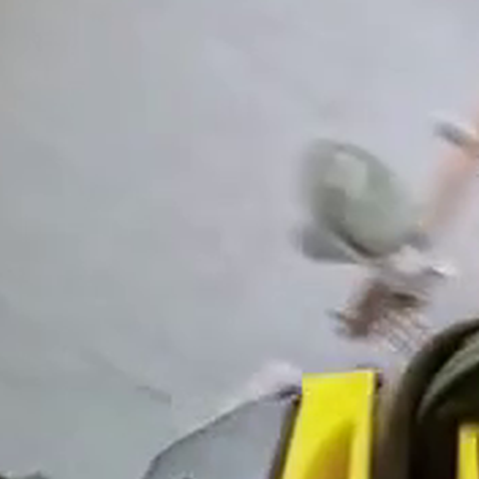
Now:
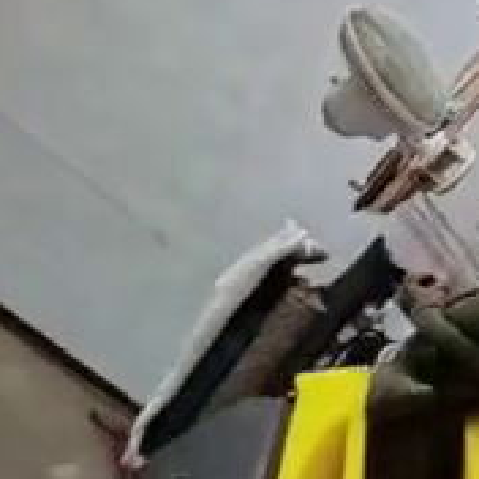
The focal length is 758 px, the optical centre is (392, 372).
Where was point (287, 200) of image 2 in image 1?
[272, 339]
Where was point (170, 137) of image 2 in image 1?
[153, 294]
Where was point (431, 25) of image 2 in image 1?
[390, 145]
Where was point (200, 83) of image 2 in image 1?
[176, 237]
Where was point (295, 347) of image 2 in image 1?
hidden
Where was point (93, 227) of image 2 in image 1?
[88, 391]
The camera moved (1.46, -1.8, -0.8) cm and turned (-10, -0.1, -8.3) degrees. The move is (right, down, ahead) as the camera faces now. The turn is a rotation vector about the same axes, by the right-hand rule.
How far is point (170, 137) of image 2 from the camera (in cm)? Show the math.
In image 1: (153, 294)
Lens distortion: too large to triangulate
Depth by eye ≈ 230.5 cm
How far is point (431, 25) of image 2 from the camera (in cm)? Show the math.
In image 1: (390, 145)
Lens distortion: too large to triangulate
Depth by eye ≈ 229.8 cm
